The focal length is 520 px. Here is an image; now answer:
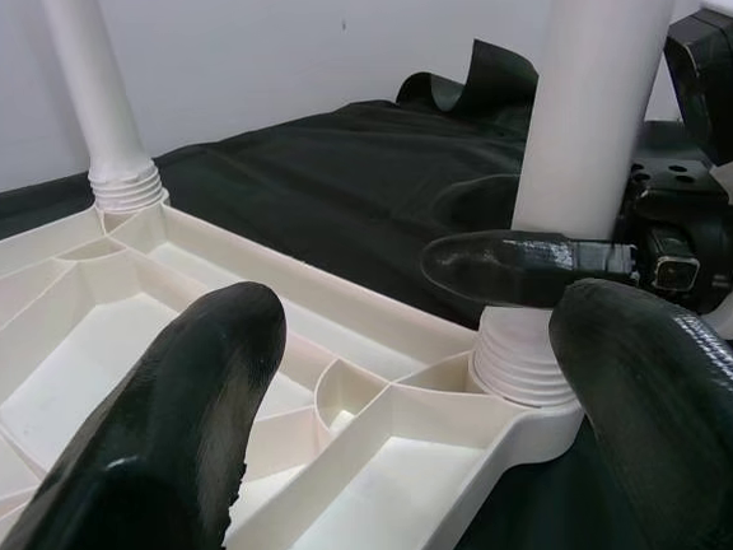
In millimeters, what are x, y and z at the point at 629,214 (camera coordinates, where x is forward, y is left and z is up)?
(196, -102, 23)

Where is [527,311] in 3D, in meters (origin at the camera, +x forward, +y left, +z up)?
(0.212, -0.067, -0.015)

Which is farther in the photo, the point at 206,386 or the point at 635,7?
the point at 635,7

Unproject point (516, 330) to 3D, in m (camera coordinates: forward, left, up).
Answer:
(0.218, -0.064, -0.024)

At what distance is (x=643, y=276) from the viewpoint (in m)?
0.19

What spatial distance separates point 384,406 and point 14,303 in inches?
9.48

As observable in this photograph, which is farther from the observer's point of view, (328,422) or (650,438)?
(328,422)

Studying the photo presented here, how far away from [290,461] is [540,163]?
0.16 metres

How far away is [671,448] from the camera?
6.5 cm

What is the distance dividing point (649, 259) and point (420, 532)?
0.14 metres

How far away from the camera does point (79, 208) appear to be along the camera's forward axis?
0.45 m

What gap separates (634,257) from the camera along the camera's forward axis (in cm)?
18.9

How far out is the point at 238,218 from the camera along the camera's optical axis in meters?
0.43

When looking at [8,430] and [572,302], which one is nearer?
[572,302]

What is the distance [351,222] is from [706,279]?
0.906 feet

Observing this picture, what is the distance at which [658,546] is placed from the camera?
0.07 meters

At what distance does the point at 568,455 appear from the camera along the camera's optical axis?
227 millimetres

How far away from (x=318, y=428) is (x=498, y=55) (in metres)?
0.60

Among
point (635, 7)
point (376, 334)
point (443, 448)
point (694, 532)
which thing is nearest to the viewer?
point (694, 532)

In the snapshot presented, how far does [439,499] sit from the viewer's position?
209mm

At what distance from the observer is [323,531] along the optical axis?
0.661 ft

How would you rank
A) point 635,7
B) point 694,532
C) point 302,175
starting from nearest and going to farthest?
point 694,532 → point 635,7 → point 302,175

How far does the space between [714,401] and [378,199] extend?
15.70 inches
